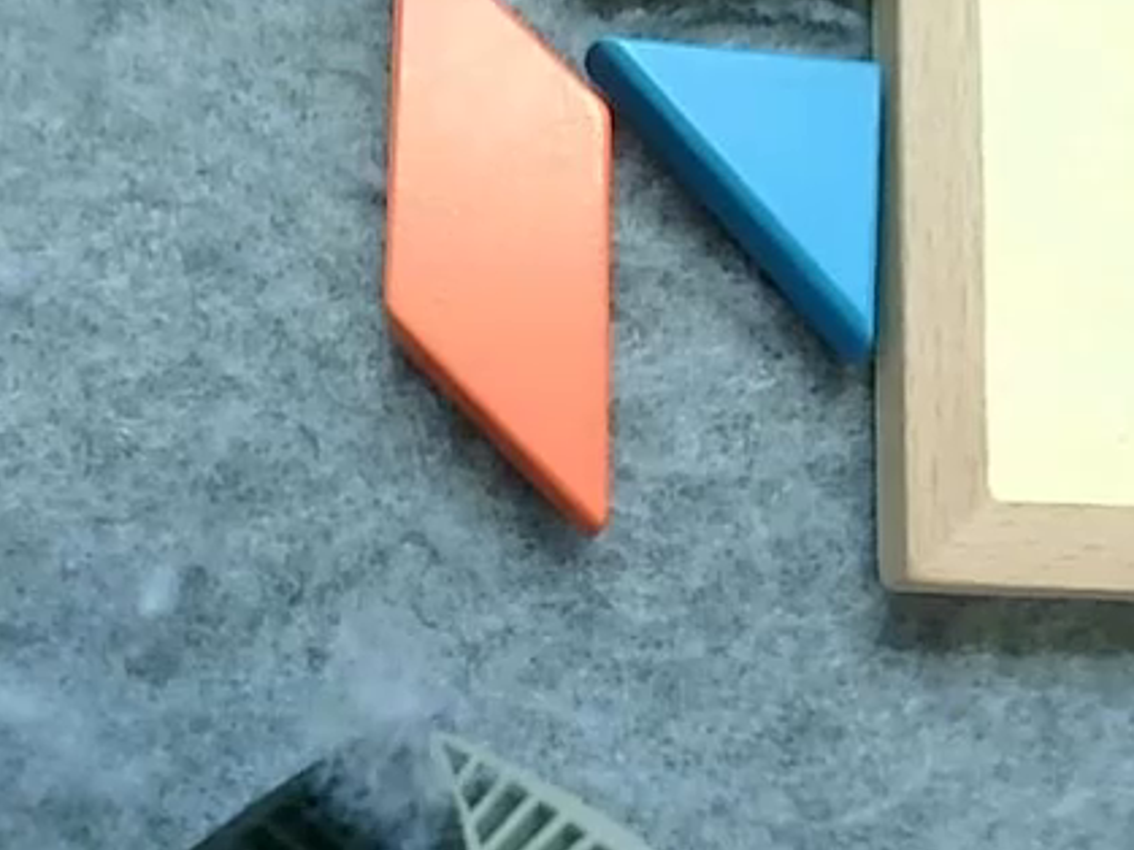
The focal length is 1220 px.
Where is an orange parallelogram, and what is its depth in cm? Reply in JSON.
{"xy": [499, 136], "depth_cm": 13.7}
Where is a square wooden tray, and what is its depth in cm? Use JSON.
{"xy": [1124, 345], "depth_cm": 14.3}
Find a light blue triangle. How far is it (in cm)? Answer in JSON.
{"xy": [769, 133], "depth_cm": 13.9}
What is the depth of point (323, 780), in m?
0.126
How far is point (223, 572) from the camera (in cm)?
13.8
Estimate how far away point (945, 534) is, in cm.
13.3
